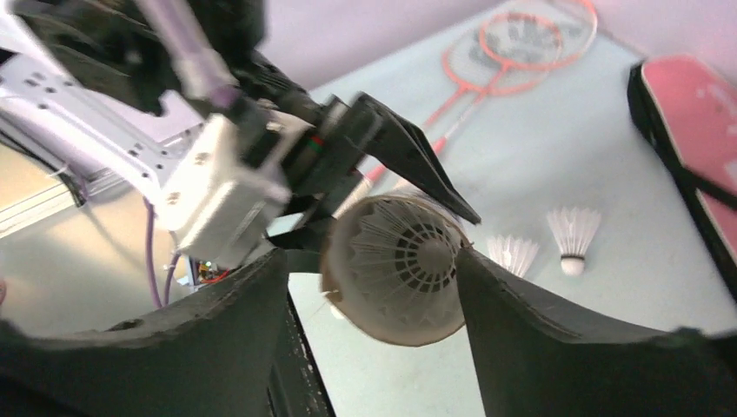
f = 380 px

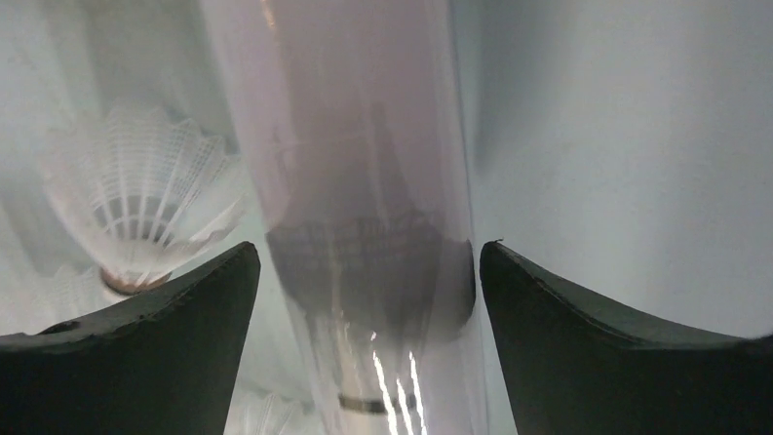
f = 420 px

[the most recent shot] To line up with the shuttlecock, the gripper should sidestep left.
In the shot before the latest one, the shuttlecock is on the right.
